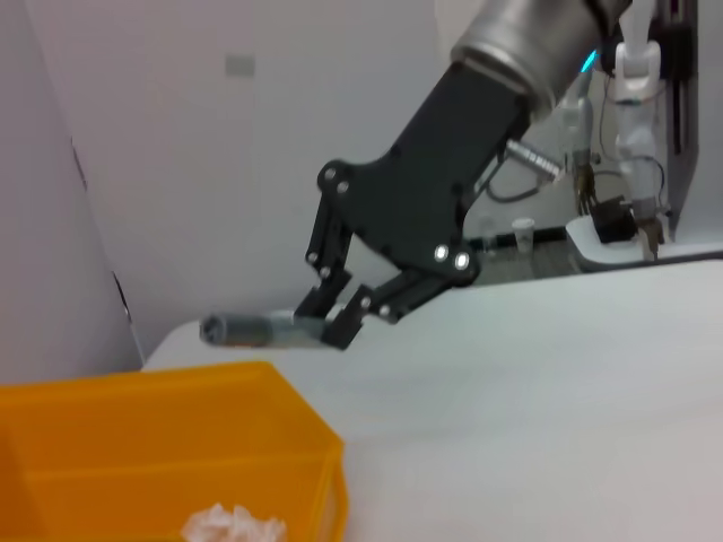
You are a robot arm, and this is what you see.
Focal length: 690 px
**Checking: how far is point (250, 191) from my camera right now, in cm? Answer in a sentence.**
Point (250, 191) sits 74.1 cm from the camera.

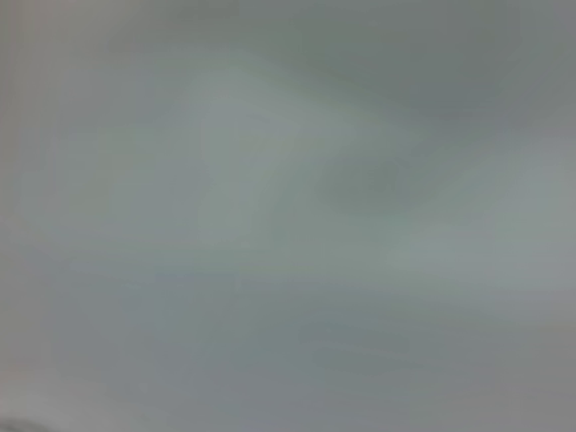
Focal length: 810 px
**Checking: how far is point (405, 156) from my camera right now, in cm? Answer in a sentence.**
Point (405, 156) sits 23.3 cm from the camera.

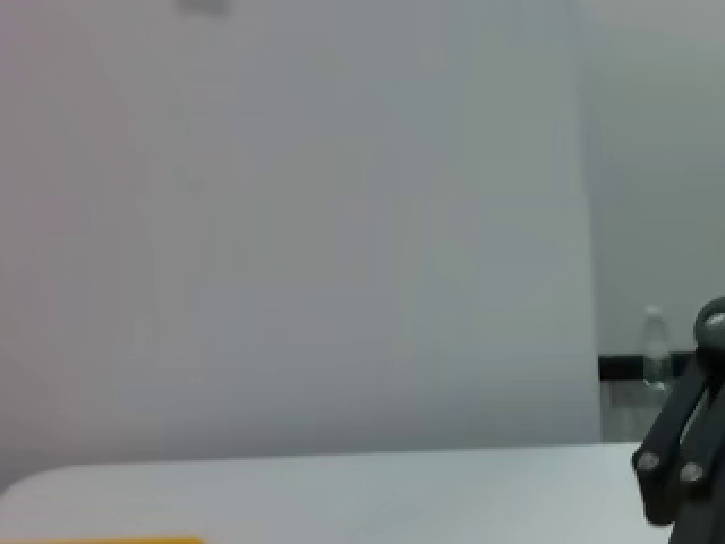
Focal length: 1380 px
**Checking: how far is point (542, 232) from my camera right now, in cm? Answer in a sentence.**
Point (542, 232) sits 76.5 cm from the camera.

